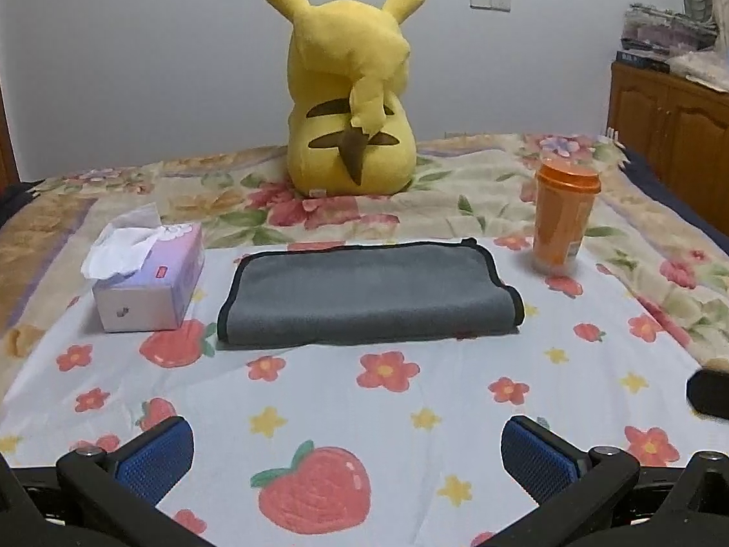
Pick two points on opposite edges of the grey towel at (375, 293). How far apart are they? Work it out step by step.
Actual span ≈ 30.2 cm
Opposite edges: (225, 301), (509, 286)
Apparent span = √((509 − 225)² + (301 − 286)²) = 284 px
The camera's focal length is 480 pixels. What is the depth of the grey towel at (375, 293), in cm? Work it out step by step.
Distance = focal length × actual span ÷ apparent span = 480 × 30.2 ÷ 284 = 51.0 cm
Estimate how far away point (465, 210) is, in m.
0.78
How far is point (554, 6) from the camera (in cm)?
153.2
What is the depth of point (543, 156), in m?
1.04
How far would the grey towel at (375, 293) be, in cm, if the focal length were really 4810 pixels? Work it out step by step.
Distance = focal length × actual span ÷ apparent span = 4810 × 30.2 ÷ 284 = 511.5 cm
